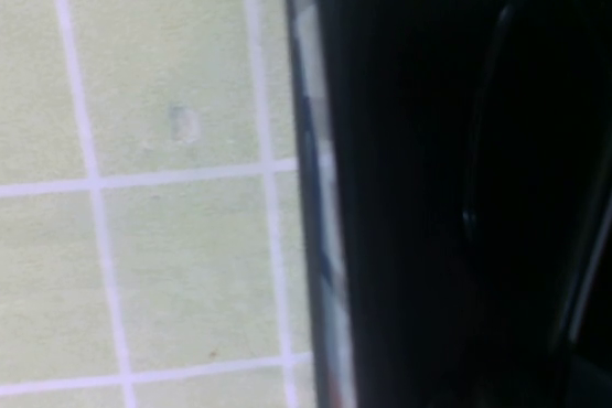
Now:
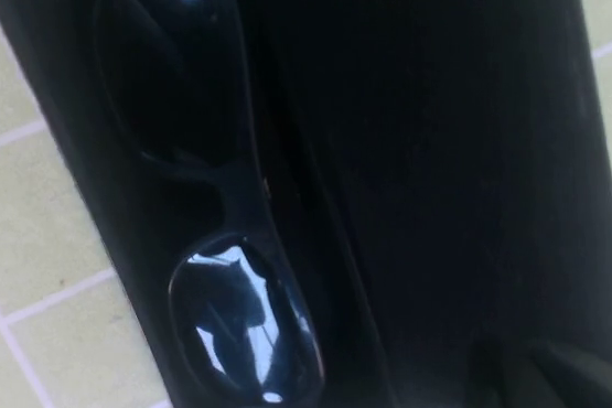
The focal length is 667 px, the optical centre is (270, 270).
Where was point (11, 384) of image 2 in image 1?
out of view
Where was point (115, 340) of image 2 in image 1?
out of view
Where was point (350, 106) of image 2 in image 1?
out of view
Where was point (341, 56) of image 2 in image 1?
out of view
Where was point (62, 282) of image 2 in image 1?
[212, 355]
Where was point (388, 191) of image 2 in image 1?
out of view
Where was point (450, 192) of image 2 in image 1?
out of view
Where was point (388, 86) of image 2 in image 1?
out of view
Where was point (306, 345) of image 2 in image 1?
out of view
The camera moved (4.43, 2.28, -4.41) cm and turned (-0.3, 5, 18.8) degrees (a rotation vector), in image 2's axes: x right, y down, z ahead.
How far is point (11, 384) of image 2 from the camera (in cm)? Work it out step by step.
Match in image 1: out of view, so can't triangulate
Depth by eye ≈ 21.7 cm
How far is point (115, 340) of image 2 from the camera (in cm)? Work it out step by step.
Match in image 1: out of view, so can't triangulate
Depth by eye ≈ 22.0 cm
